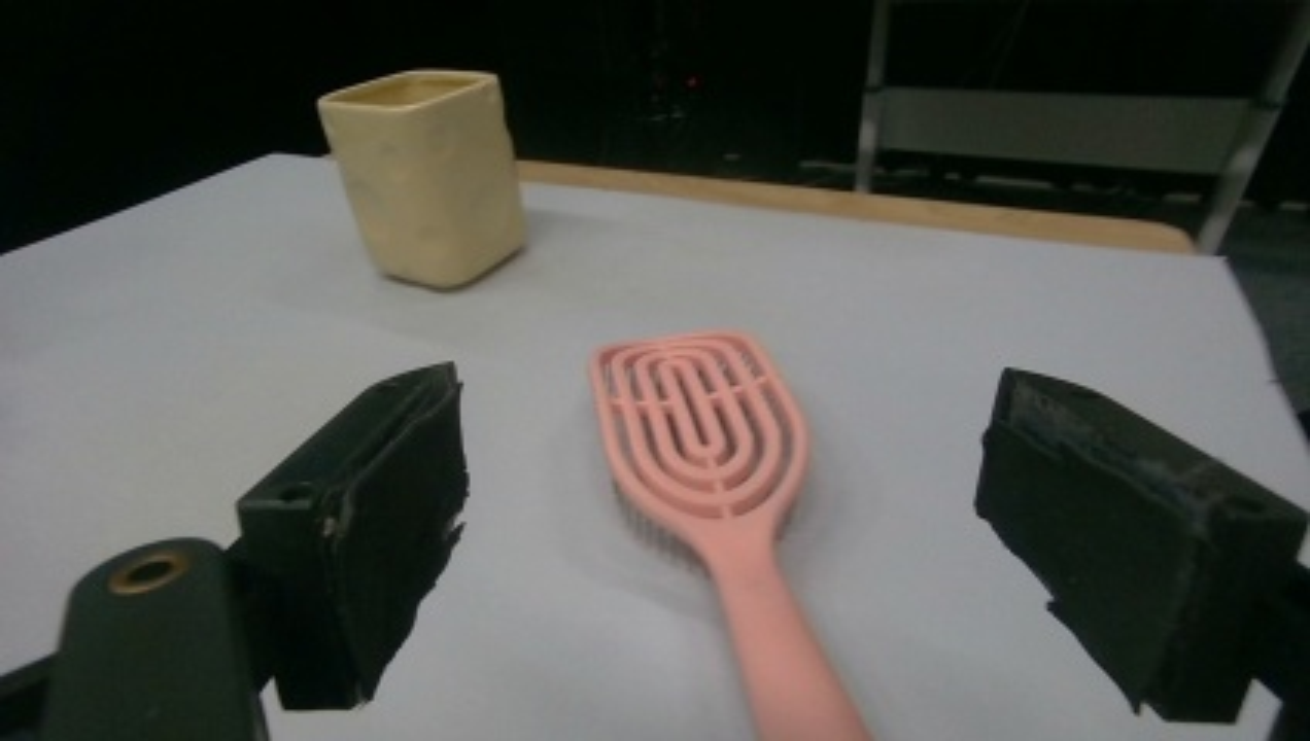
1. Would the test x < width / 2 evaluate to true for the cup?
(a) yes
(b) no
a
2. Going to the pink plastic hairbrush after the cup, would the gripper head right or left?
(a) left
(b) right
b
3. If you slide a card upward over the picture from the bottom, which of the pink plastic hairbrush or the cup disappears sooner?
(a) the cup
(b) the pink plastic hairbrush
b
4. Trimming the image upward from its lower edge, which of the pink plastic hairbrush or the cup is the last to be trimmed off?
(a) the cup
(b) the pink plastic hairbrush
a
